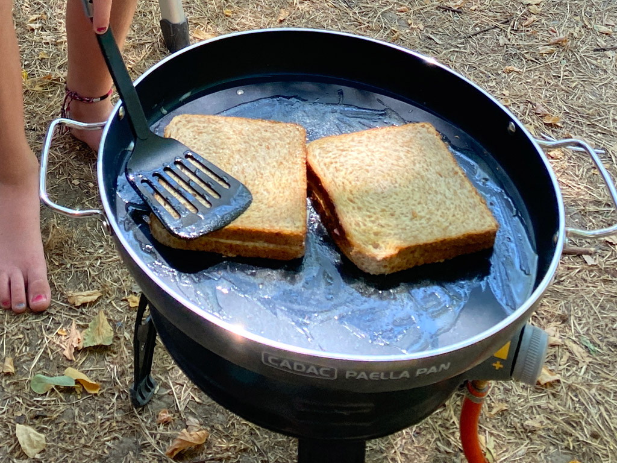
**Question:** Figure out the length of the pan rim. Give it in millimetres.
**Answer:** 313 millimetres.

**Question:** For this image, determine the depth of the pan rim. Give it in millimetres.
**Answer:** 566 millimetres.

